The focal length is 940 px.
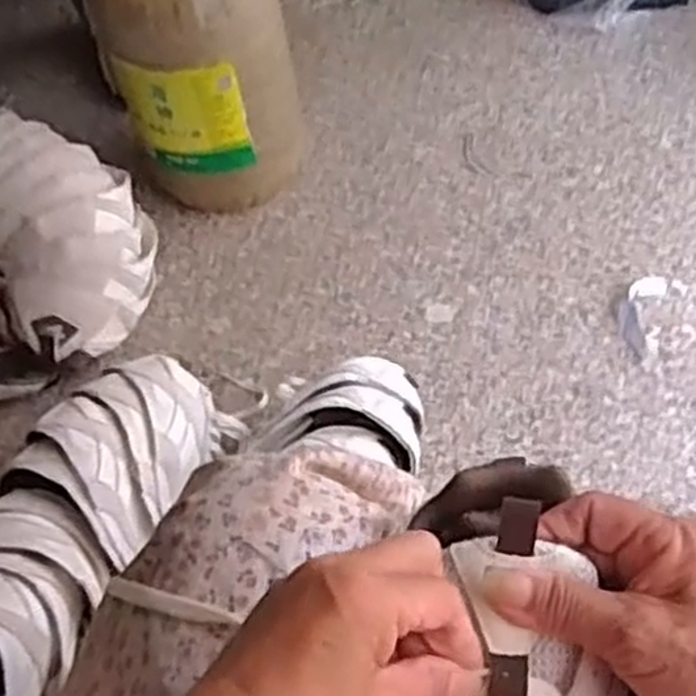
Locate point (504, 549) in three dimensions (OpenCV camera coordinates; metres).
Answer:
(0.063, 0.081, 0.367)

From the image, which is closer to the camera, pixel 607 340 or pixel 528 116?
pixel 607 340

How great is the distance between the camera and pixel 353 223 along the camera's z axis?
1.205 meters

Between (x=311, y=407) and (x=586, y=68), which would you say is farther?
(x=586, y=68)

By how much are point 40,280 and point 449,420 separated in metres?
0.449

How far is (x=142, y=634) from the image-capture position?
408 mm

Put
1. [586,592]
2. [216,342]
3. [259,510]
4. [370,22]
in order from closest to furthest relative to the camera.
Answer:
[586,592] < [259,510] < [216,342] < [370,22]

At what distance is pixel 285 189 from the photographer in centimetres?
126.1

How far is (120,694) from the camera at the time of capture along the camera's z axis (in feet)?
1.305

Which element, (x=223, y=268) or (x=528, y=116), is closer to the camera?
(x=223, y=268)

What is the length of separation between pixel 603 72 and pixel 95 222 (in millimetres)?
752

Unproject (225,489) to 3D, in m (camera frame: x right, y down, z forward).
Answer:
(-0.056, 0.066, 0.442)

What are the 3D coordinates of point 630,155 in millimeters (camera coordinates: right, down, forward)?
(379, -257, 1242)

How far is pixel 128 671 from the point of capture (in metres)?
0.401

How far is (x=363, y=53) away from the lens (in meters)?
1.428

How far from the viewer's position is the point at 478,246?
1.160m

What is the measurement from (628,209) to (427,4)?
1.733 feet

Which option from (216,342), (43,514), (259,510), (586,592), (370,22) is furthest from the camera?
(370,22)

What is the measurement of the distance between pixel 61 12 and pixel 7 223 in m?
0.660

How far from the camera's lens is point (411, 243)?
116.9 cm

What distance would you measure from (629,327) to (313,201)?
44.2 centimetres

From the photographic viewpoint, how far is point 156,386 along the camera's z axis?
0.932m

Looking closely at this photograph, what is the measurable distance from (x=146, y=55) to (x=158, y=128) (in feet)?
0.287
